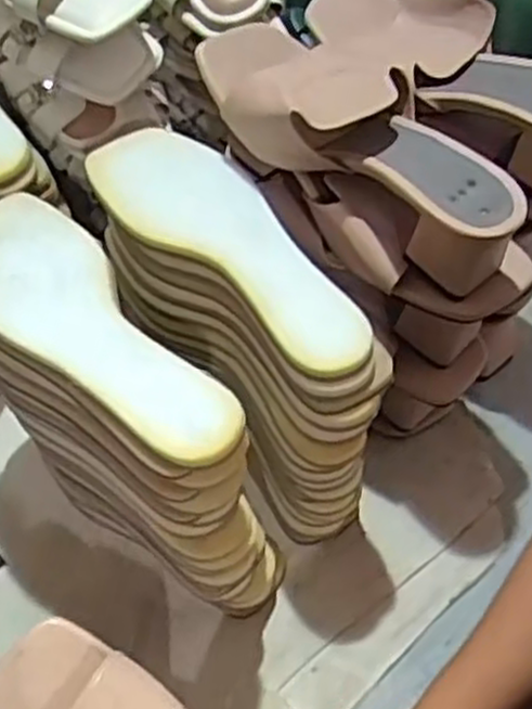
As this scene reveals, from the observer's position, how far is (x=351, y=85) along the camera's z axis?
0.505 metres

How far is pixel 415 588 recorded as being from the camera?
58.8cm

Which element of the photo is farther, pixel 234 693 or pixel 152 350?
pixel 234 693

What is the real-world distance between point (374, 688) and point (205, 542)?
0.161 metres

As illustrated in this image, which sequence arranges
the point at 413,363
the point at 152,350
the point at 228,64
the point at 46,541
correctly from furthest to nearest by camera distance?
the point at 46,541, the point at 413,363, the point at 228,64, the point at 152,350

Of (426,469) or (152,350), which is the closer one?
(152,350)

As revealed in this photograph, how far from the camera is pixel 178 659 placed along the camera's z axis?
590 millimetres

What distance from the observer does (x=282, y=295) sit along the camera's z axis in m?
0.494

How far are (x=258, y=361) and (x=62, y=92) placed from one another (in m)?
0.266

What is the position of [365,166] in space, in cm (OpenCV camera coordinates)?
(6.0, -11.2, 50.7)

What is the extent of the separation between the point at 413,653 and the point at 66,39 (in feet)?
1.576

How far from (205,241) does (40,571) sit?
0.975 ft

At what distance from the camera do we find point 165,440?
0.437m

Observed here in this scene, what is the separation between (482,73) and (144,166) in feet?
0.743

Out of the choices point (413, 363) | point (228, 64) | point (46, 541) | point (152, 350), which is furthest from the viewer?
point (46, 541)

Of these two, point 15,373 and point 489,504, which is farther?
point 489,504

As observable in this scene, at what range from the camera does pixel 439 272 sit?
1.722 feet

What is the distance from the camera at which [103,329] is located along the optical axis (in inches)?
19.22

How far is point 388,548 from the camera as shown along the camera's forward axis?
1.985 ft

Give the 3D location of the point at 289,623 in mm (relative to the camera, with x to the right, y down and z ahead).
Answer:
(17, 188, 584)

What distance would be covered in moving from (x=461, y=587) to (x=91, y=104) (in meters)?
0.438

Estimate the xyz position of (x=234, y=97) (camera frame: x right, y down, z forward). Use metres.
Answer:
(-0.019, -0.154, 0.512)

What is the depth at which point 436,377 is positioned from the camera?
579mm
